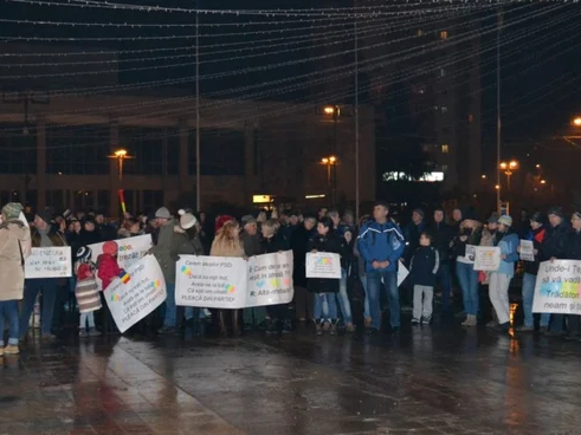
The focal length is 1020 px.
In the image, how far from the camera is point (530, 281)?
16.3m

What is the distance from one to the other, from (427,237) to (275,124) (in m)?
54.9

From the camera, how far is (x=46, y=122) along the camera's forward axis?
6600 cm

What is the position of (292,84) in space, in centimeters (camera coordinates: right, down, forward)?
(17, -981, 7481)

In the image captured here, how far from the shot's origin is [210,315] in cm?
1848

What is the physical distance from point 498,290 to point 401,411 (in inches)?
288

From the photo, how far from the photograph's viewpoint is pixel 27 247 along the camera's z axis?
13644 mm

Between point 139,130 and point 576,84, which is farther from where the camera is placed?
point 139,130

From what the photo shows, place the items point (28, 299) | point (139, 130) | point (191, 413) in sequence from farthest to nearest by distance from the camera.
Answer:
point (139, 130) > point (28, 299) > point (191, 413)

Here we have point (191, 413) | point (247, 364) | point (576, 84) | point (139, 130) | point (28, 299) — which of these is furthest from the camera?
point (139, 130)

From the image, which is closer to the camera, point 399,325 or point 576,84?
point 399,325

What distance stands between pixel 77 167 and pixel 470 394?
62483 millimetres

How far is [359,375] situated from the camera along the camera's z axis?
38.4 feet

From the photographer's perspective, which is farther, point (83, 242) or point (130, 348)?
point (83, 242)

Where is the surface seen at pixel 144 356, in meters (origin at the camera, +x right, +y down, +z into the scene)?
(-1.91, 1.82, 13.32)

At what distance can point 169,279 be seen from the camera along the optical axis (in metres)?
16.3

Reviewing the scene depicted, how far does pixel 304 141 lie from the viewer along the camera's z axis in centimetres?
7174

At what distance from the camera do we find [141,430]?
8.79 metres

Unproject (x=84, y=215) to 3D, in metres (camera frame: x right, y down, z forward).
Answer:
(-4.14, -0.04, 20.45)

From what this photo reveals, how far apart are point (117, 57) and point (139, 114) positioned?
913 cm

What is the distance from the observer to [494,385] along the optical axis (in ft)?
36.1

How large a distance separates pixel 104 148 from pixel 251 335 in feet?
186

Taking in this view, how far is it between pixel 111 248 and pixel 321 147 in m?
56.5
